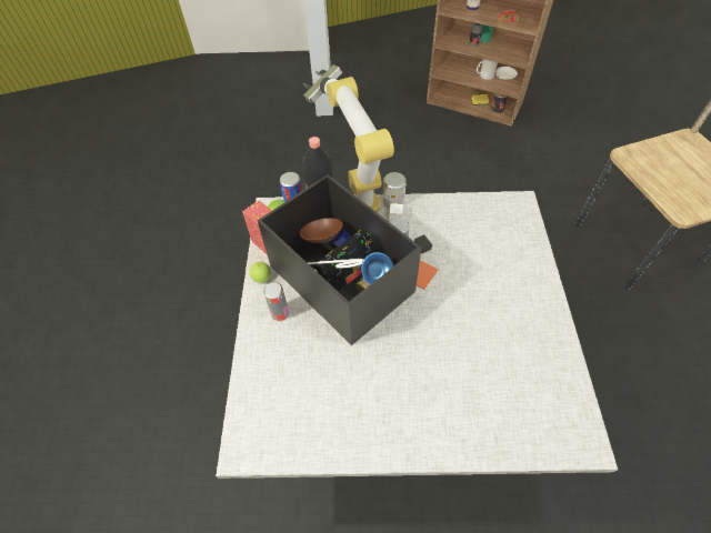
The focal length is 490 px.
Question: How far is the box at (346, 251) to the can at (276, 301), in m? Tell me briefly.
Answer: It's about 0.2 metres.

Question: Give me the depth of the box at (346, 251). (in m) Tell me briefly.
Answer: Approximately 1.4 metres.

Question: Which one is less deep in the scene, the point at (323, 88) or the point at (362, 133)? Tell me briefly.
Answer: It looks like the point at (362, 133) is nearer.

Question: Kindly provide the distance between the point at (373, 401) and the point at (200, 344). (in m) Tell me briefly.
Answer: The distance is about 1.0 metres.

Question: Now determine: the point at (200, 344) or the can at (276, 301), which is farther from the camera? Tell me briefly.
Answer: Farther: the point at (200, 344)

